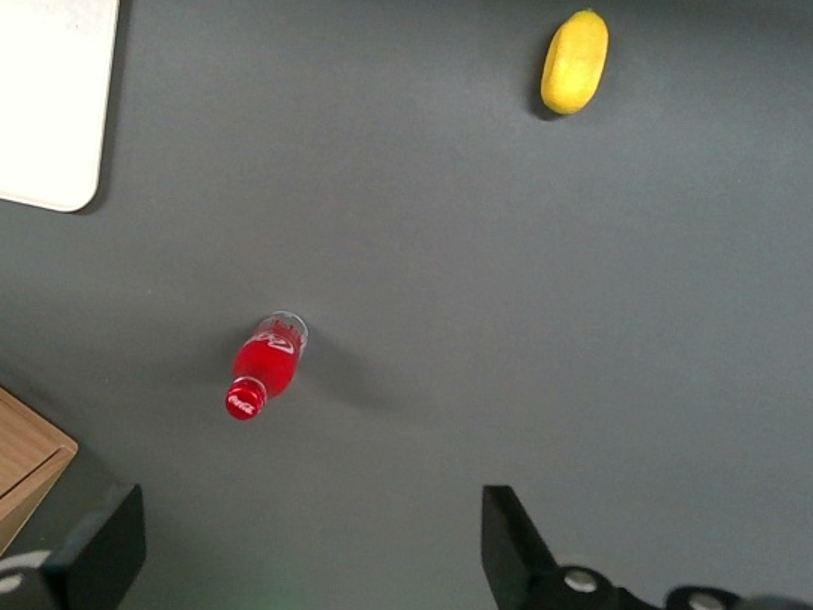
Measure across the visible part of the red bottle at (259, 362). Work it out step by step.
Real size ≈ 5.1 cm
Edges: (240, 350), (289, 382)
Size in pixels = √((289 − 240)² + (382 − 350)²) = 59 px
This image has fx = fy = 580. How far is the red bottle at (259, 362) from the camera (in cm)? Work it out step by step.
Distance = focal length × real size ÷ size in pixels = 580 × 5.1 ÷ 59 = 50.1 cm
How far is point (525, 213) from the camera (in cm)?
58.1
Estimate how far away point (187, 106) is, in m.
0.568
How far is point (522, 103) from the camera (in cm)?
55.9
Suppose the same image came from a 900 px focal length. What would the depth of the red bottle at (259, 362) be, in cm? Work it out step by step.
Distance = focal length × real size ÷ size in pixels = 900 × 5.1 ÷ 59 = 77.8 cm
